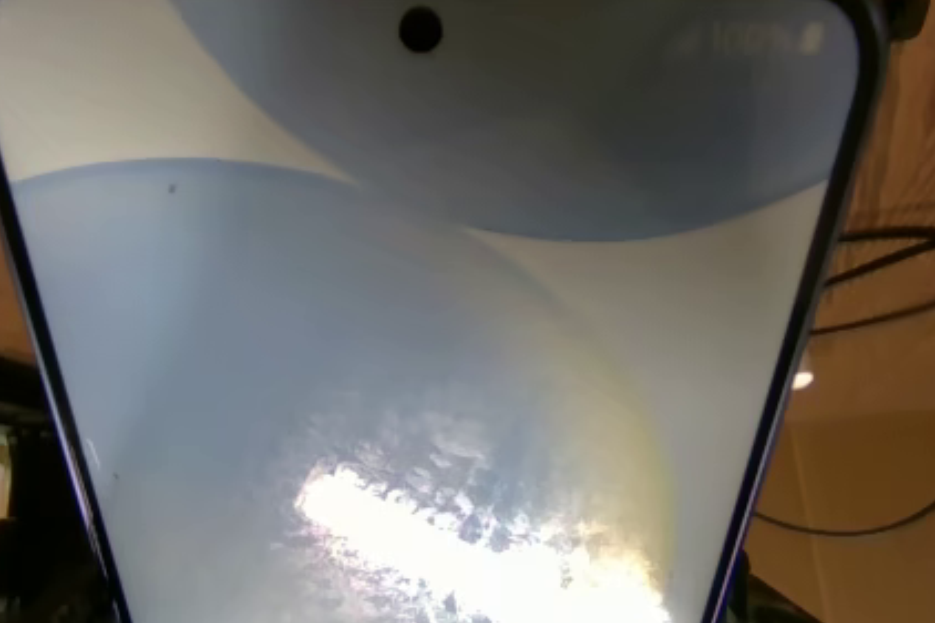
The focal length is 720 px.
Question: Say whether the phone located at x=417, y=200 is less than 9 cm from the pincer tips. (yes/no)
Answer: Yes

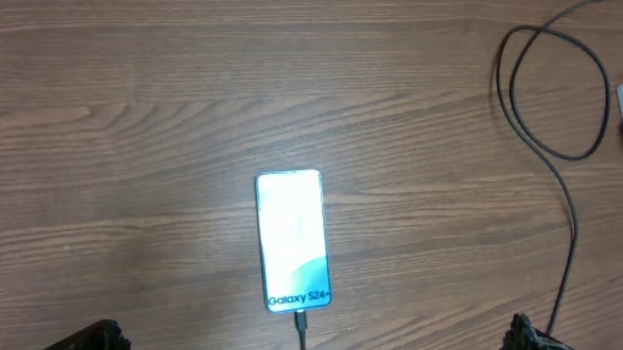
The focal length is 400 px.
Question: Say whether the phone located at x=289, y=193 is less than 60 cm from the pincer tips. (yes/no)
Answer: Yes

